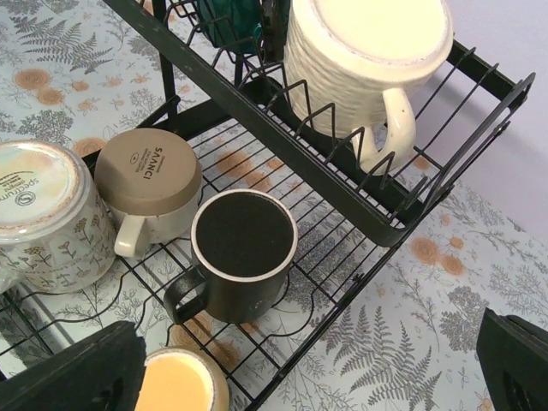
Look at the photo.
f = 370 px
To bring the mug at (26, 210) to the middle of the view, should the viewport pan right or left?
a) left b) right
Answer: a
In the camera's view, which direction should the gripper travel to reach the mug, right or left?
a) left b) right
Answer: a
